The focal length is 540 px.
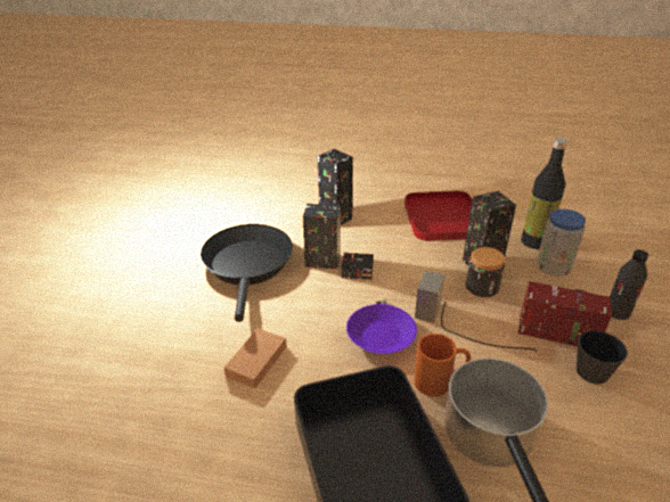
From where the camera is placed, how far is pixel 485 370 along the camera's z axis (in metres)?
1.040

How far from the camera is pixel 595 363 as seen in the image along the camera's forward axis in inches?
41.36

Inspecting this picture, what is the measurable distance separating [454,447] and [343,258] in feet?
1.862

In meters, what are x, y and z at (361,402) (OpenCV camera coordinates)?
(0.052, 0.296, 1.058)

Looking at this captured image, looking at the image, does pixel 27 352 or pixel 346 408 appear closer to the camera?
pixel 346 408

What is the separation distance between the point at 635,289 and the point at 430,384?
0.522m

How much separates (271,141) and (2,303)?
106.3 centimetres

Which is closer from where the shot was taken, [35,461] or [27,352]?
[35,461]

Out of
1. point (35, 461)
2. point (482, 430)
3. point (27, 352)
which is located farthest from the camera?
point (27, 352)

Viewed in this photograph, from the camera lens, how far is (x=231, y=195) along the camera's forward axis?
1.717 metres

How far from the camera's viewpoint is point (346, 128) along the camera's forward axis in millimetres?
2130

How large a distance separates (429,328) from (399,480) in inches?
15.20

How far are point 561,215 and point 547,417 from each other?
515 mm

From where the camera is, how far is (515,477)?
93.0 centimetres

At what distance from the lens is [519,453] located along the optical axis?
0.854 meters

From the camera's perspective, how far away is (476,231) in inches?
52.43

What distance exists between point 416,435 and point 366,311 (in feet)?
1.083

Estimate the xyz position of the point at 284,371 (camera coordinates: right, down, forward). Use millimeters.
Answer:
(-106, 251, 1127)

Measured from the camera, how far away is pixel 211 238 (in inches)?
57.14

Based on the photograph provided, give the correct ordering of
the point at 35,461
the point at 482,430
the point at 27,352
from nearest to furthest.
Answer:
the point at 482,430 < the point at 35,461 < the point at 27,352

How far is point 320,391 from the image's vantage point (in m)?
1.029

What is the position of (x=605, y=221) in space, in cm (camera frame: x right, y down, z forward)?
(78.5, -8.6, 157.5)
